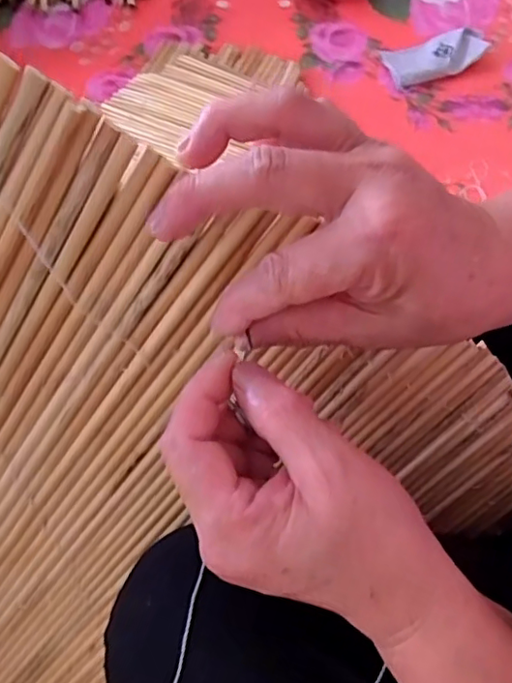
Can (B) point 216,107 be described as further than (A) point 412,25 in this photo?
No

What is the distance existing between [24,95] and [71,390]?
5.25 inches

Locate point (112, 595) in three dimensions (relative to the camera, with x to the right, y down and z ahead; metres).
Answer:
(-0.095, 0.174, 0.389)

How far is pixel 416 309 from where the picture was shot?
208 mm

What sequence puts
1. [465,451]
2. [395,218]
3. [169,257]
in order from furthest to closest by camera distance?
[465,451]
[169,257]
[395,218]

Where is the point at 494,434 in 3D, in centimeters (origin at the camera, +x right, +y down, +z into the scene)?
(14.3, 5.6, 32.3)

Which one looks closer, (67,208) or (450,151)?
(67,208)

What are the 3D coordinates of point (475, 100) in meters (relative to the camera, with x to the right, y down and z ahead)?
(0.368, -0.396, 0.945)

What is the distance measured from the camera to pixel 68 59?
3.373 feet

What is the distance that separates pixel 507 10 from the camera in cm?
103.7

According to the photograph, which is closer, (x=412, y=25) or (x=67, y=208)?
(x=67, y=208)

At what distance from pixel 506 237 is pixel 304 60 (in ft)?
2.885

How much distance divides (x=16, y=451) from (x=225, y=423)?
136 mm

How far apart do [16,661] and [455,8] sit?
1166mm

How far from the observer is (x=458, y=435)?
319 mm

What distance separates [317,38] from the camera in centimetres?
103.0

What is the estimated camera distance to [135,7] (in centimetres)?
107.3

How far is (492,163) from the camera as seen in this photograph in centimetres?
88.6

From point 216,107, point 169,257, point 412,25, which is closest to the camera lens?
point 216,107

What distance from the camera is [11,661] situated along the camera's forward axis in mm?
434

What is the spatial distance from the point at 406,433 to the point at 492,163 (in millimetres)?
718

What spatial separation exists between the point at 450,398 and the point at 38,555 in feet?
0.882

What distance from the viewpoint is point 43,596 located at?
0.388 metres
